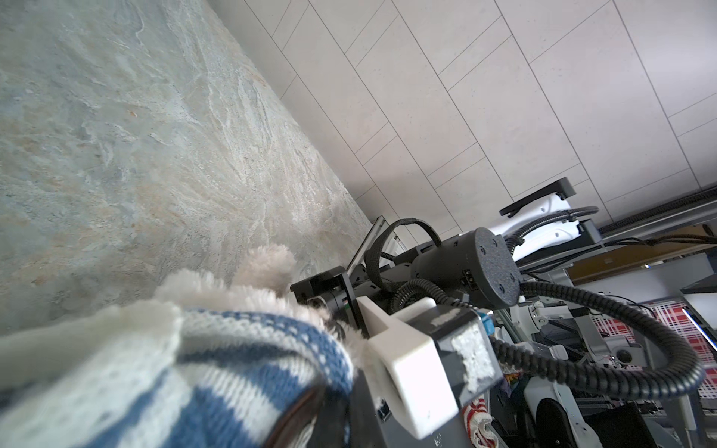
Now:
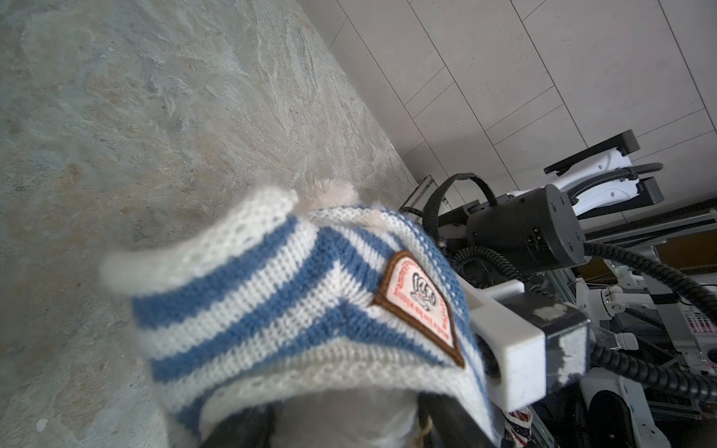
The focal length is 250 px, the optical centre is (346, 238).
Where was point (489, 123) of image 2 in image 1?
[429, 170]
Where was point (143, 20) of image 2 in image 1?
[75, 62]
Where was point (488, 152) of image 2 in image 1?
[431, 194]
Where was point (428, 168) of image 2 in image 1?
[380, 209]
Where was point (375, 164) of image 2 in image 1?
[332, 208]
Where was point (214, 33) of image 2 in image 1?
[160, 81]
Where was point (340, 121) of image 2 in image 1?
[296, 167]
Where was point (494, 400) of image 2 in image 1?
moved
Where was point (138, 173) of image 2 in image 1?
[60, 233]
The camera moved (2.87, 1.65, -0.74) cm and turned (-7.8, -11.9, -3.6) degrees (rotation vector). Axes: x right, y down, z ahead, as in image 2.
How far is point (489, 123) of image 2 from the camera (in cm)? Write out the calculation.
In image 1: (429, 170)
Lens distortion: small
Without the rotation = (429, 170) rotated by (7.8, 11.9, 3.6) degrees = (504, 130)
Parallax in x = 504 - 489 = 15 px
Pixels from centre = 504 - 346 = 158 px
Depth = (focal length * move right - pixels from centre * move ahead) / parallax = (250 * 2.87 - 158 * (-0.74)) / 15 = (717.5 - (-116.92)) / 15 = 834.42 / 15 = 55.6 cm
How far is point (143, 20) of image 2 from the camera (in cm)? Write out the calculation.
In image 1: (75, 62)
Lens distortion: small, but non-square pixels can throw off triangulation
Depth by eye ≈ 37.6 cm
